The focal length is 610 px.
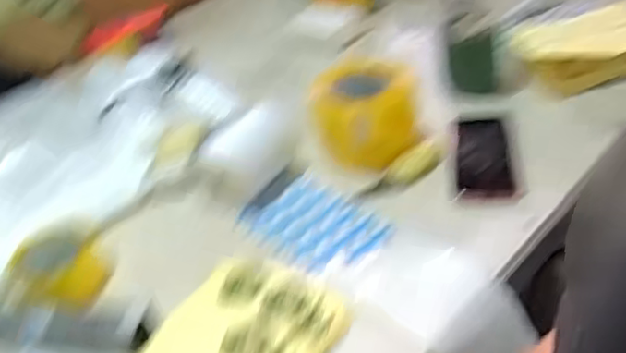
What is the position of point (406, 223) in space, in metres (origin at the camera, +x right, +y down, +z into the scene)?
(0.105, 0.052, 0.688)

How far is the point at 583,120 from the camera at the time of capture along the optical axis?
798mm

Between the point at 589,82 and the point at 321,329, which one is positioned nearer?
the point at 321,329

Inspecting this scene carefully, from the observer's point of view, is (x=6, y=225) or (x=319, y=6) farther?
(x=319, y=6)

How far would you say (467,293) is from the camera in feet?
2.006

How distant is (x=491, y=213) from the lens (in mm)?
679

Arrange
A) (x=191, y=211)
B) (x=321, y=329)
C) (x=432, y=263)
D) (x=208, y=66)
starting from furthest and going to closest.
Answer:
(x=208, y=66)
(x=191, y=211)
(x=432, y=263)
(x=321, y=329)

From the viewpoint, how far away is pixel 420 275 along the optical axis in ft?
2.073

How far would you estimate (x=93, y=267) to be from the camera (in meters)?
0.698

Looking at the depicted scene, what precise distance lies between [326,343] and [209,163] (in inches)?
11.39

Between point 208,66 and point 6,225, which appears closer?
point 6,225

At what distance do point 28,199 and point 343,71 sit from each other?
452 mm

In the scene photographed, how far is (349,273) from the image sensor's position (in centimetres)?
63.9

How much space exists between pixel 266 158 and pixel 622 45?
1.617ft

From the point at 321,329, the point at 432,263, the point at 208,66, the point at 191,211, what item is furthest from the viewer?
the point at 208,66

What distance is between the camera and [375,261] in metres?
0.650

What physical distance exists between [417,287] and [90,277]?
362mm

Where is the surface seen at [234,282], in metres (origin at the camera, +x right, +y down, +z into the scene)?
(-0.083, 0.113, 0.656)

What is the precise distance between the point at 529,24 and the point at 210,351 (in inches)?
28.31

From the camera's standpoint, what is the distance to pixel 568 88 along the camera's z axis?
2.681 ft

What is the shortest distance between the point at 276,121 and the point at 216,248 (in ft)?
0.578

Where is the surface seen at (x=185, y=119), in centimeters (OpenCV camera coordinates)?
(-18.6, -8.3, 89.1)

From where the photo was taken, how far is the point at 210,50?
1.333 metres
